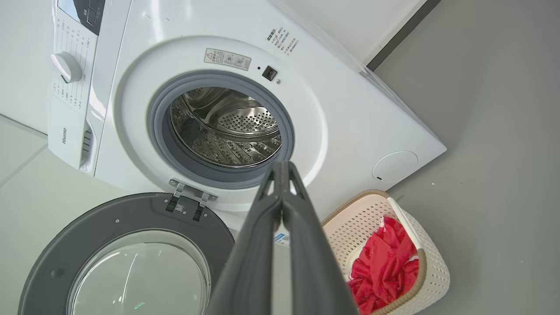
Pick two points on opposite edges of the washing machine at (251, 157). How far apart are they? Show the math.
Actual size ≈ 96.4 cm
Edge pixels: (58, 157), (435, 157)
Apparent size = 435 - 58 = 377 px
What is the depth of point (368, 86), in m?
0.41
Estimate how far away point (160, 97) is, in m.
0.44
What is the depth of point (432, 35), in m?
0.77
